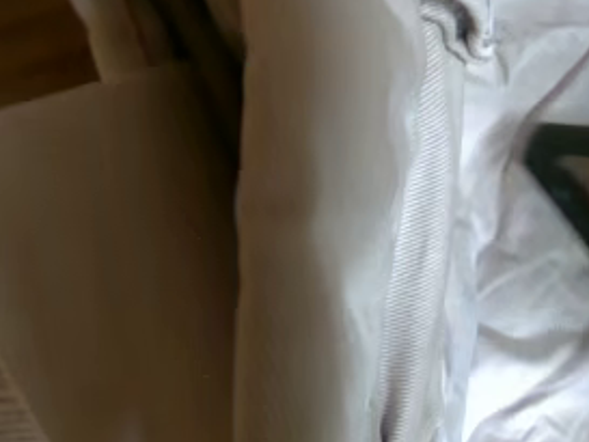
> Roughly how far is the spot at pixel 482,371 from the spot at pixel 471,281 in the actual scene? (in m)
0.040 metres
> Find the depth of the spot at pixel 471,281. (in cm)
27.6 centimetres
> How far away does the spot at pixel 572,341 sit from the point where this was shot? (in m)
0.293 metres
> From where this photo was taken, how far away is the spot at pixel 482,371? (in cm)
28.4 centimetres
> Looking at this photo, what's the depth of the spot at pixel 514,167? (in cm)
27.7 centimetres
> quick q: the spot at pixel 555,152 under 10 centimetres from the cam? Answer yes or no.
No
